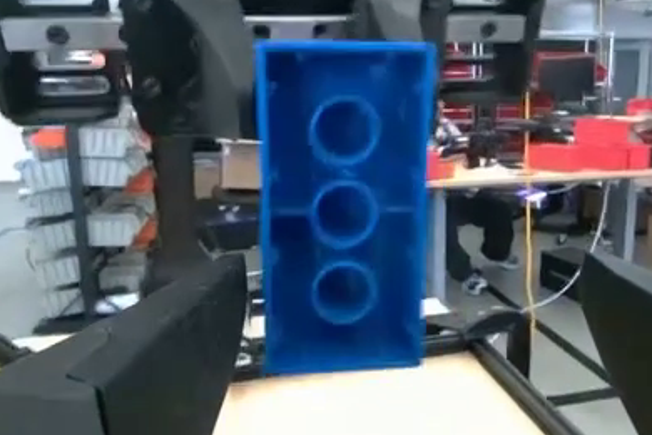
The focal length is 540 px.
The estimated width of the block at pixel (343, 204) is 32 millimeters.
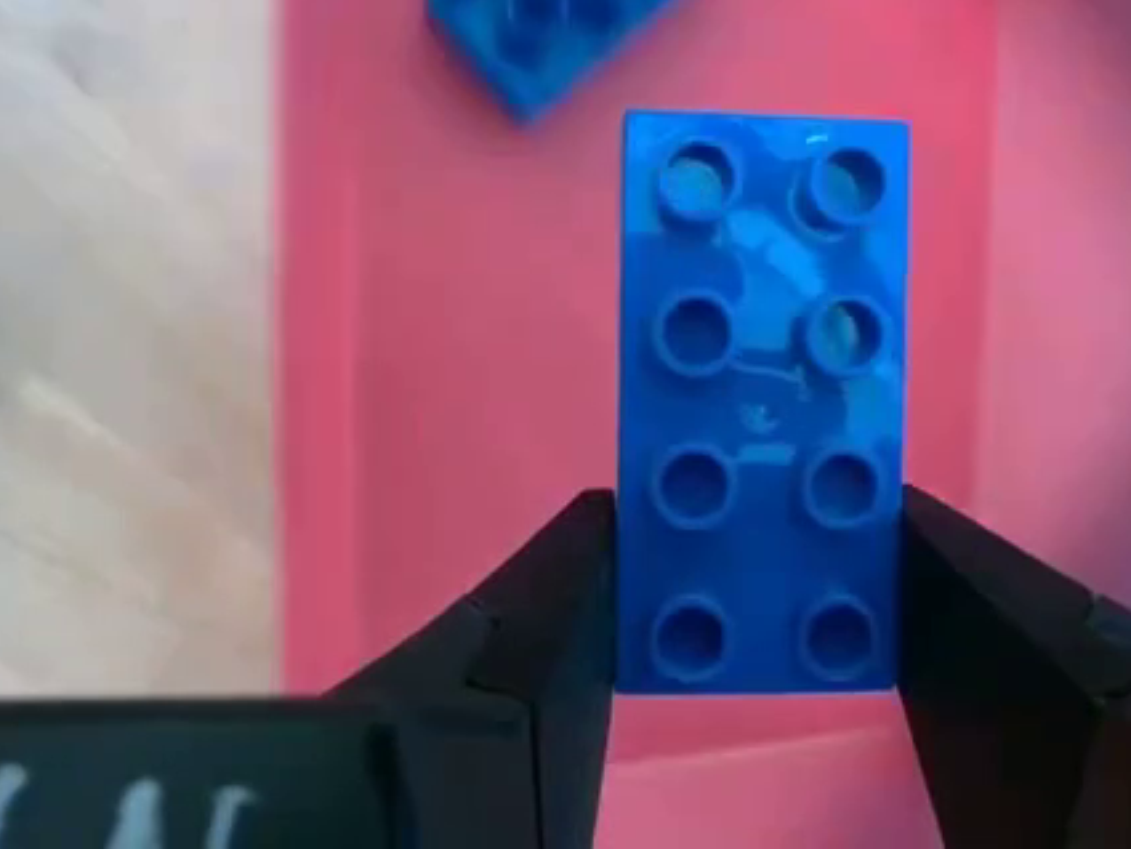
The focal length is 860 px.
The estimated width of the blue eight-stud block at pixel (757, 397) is 31 millimeters.
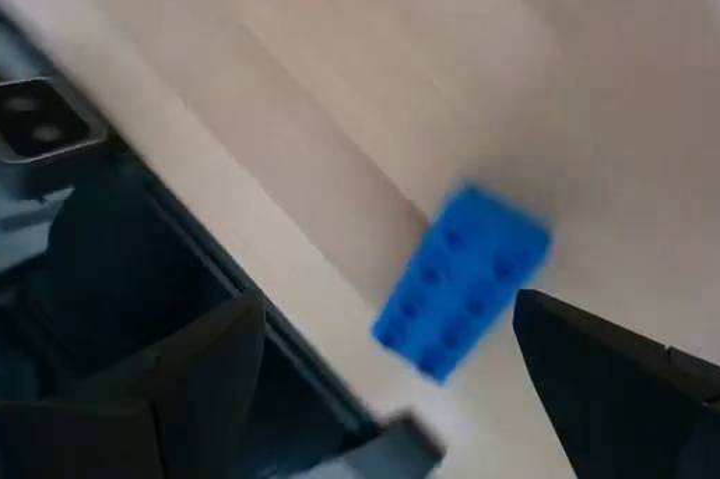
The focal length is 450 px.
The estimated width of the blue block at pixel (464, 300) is 34 millimeters.
